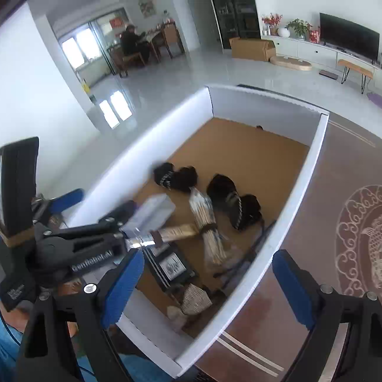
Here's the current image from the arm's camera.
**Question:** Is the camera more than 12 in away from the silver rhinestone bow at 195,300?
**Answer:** Nope.

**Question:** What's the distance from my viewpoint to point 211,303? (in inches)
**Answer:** 8.6 in, roughly.

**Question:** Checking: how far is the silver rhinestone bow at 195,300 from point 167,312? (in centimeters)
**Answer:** Somewhere around 6.8 cm.

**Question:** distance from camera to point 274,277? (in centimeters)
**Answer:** Around 23.1 cm.

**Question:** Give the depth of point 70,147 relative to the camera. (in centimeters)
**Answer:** Its depth is about 159.8 cm.

